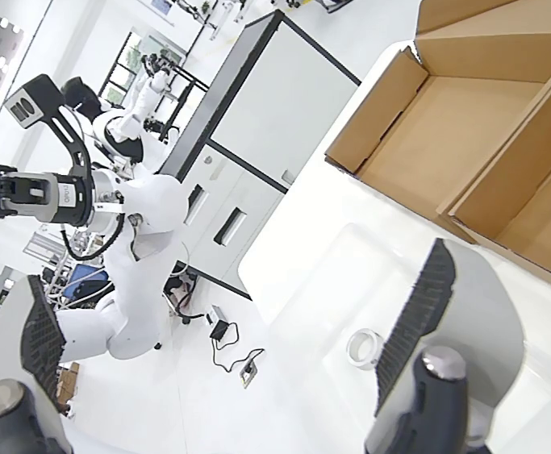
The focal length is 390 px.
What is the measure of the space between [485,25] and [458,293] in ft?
1.928

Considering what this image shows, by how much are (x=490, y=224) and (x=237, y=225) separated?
74.9 cm

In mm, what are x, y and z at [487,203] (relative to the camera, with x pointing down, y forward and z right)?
(-22, 408, 212)

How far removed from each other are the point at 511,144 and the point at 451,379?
38.9 centimetres

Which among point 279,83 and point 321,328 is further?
point 279,83

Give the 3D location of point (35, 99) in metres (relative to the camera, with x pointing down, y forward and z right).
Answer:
(-0.124, 0.366, -0.238)

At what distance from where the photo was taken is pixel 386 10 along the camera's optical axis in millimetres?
2745

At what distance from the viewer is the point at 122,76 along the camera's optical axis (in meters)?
4.319

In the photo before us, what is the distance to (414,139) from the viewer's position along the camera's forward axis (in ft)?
2.056

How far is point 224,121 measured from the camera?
0.990 metres

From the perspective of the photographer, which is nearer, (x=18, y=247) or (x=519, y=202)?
(x=519, y=202)

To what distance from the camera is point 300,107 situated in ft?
3.516

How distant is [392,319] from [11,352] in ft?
1.494

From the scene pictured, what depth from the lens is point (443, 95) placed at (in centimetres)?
62.3

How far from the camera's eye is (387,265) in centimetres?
53.5

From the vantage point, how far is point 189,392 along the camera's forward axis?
238.9 cm

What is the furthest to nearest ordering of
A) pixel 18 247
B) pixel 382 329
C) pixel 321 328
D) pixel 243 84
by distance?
pixel 18 247
pixel 243 84
pixel 321 328
pixel 382 329

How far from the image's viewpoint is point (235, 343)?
221.4 cm

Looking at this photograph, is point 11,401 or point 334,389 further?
point 334,389

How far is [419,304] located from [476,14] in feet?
2.323

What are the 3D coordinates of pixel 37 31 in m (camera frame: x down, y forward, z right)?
(-2.156, 4.159, -2.662)

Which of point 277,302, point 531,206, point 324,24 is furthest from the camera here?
point 324,24

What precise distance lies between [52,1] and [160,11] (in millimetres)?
1204
